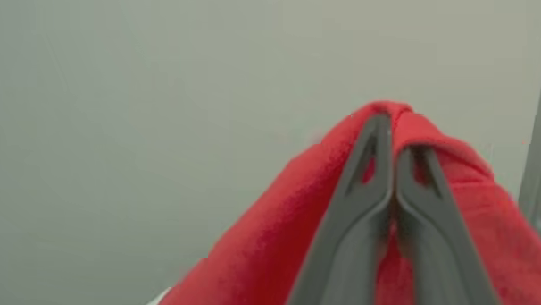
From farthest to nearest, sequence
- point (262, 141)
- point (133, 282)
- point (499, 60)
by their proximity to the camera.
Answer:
point (133, 282) > point (262, 141) > point (499, 60)

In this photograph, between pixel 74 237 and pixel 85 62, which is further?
pixel 74 237

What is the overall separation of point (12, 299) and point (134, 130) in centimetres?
36.7

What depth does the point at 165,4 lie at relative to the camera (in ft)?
1.627

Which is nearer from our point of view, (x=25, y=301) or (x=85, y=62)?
(x=85, y=62)

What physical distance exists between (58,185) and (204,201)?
0.599 ft

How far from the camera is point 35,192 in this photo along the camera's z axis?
648 millimetres

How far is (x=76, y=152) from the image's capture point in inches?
23.92

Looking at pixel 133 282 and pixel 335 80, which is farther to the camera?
pixel 133 282

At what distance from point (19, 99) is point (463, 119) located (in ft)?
1.758

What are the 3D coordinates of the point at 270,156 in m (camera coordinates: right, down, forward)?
(0.002, 0.004, 0.587)

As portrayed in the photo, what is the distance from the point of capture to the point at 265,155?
1.922 feet

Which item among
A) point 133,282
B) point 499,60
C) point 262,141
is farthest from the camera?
point 133,282

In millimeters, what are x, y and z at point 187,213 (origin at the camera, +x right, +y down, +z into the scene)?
(-109, 81, 646)

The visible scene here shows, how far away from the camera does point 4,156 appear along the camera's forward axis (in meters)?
0.620

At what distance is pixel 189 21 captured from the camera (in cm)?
50.3

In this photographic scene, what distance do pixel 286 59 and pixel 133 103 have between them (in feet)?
0.619

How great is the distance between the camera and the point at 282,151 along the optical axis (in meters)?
0.583

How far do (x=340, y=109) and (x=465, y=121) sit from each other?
6.54 inches

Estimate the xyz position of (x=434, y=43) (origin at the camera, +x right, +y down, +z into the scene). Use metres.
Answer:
(0.191, -0.129, 0.483)

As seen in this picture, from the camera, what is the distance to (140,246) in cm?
68.5

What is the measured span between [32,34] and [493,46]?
0.522m

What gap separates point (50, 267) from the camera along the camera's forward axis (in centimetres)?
72.0
